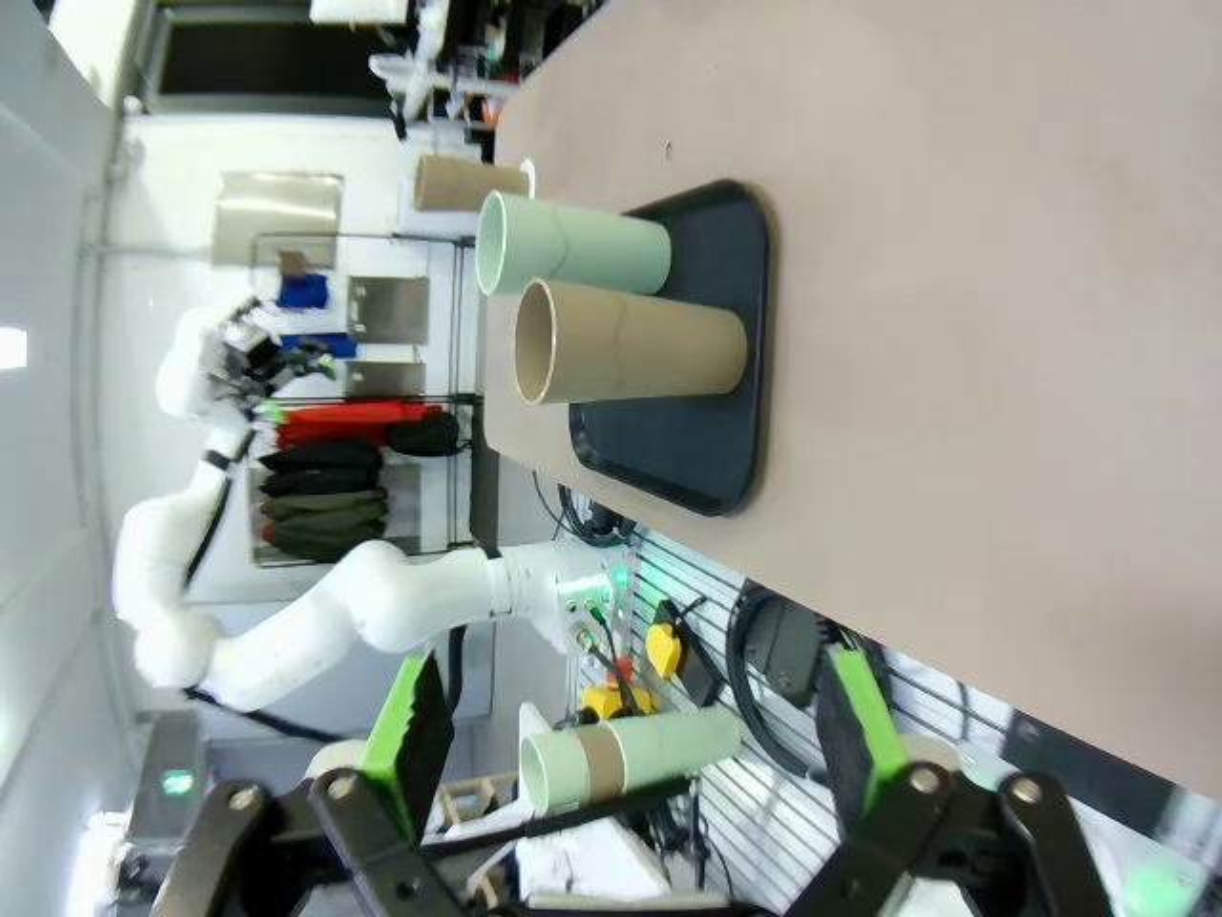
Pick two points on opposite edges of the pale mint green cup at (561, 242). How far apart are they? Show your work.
Physical size ≈ 17.0 cm
Endpoints: (478, 242), (669, 242)
Size in the image = 669 - 478 = 191 px
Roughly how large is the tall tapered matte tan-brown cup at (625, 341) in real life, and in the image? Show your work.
Physical size ≈ 17.0 cm
Endpoints: (514, 341), (745, 341)
Size in the image = 745 - 514 = 231 px
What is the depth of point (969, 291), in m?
0.326
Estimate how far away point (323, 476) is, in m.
3.785
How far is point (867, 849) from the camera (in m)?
0.080
